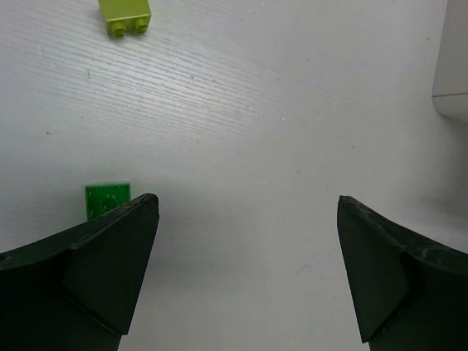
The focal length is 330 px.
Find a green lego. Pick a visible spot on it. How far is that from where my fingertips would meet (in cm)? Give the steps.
Where the fingertips would meet: at (245, 202), depth: about 14.9 cm
Green lego: at (126, 11), depth: about 22.3 cm
Ahead = object depth - fingertip depth = 22.3 - 14.9 = 7.4 cm
Right of the fingertips: about -8.5 cm
Down from the fingertips: about -12.4 cm
Total distance = sqrt(ahead^2 + right^2 + down^2) = sqrt(7.4^2 + (-8.5)^2 + (-12.4)^2) = 16.8 cm
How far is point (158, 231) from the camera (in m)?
0.277
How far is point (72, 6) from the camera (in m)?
0.236
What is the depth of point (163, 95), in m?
0.267
